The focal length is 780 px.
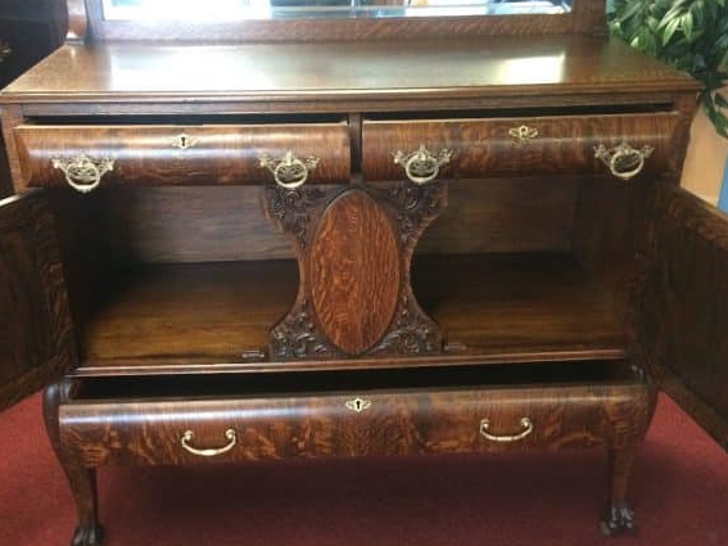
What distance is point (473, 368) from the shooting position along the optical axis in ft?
4.35

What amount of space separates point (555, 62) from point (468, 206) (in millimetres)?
375

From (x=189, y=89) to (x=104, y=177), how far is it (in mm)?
159

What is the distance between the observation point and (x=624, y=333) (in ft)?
4.06

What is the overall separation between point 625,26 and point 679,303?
0.80m

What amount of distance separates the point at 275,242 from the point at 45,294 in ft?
1.56

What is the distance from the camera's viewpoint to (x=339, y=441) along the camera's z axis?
3.97 ft

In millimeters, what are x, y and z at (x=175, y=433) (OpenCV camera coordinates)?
(-289, 246, 1180)

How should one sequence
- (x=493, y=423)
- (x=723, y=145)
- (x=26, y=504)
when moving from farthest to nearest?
1. (x=723, y=145)
2. (x=26, y=504)
3. (x=493, y=423)

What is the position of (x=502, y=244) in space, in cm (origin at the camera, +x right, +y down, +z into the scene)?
(27, -5, 152)

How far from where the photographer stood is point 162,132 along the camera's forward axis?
99 cm

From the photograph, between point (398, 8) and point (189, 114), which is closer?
point (189, 114)

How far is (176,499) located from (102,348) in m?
0.41

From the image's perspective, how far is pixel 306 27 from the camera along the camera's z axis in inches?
52.7

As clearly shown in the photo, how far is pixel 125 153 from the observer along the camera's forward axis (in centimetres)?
100

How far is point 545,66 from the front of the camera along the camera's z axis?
1140mm

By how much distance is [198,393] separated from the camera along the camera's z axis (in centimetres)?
126

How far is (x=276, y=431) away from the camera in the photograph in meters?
1.19

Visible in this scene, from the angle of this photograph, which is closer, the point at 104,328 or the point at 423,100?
the point at 423,100

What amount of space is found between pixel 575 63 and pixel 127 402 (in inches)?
33.1

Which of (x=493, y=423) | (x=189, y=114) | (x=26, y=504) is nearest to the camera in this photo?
(x=189, y=114)

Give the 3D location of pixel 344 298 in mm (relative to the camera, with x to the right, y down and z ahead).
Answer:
(-29, 38, 1157)

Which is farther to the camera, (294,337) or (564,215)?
(564,215)
